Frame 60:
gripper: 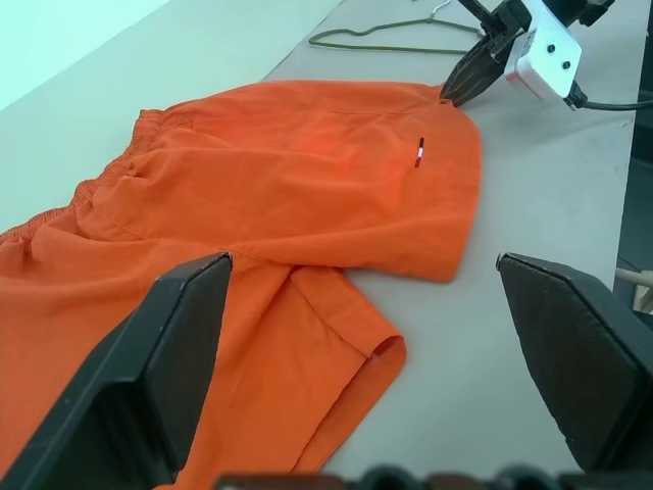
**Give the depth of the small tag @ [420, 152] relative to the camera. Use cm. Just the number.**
32.2

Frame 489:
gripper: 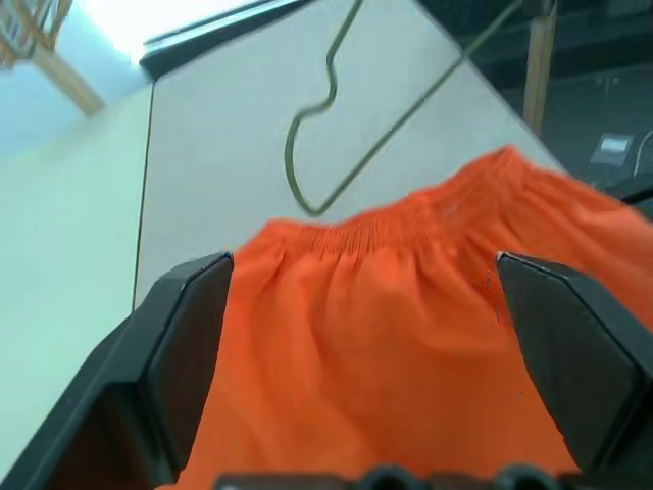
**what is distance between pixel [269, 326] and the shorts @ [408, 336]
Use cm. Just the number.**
9.8

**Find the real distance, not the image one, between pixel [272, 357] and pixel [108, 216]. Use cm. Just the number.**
32.1

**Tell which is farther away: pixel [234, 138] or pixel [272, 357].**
pixel [234, 138]

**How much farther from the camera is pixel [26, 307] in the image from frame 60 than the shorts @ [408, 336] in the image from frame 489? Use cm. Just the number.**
3.8

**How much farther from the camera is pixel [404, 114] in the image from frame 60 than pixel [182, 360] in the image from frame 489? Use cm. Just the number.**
30.1

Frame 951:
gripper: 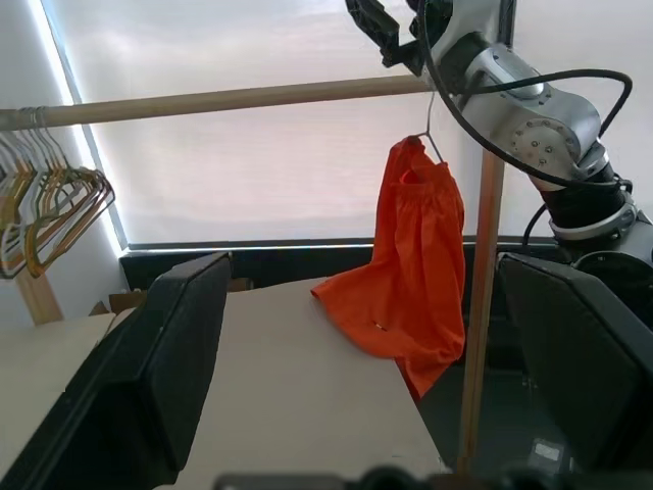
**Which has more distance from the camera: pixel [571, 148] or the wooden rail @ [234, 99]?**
wooden rail @ [234, 99]

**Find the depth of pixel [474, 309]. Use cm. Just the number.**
76.2

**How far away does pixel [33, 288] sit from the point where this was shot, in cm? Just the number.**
62.9

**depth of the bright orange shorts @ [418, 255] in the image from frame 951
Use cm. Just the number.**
56.0

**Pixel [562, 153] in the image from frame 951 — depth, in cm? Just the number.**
30.9

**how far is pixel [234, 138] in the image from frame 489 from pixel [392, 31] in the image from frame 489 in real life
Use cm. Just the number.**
22.8

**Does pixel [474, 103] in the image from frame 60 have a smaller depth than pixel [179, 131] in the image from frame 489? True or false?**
True

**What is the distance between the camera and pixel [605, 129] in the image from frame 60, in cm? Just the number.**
31.4

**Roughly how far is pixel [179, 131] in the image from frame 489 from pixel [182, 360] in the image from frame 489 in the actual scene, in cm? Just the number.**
51.3

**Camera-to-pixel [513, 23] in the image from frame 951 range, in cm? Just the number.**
109.3

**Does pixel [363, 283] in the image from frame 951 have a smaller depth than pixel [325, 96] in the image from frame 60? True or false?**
False

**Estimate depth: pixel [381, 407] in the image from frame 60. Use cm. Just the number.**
21.4

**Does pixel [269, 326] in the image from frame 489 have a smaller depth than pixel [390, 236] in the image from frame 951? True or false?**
True

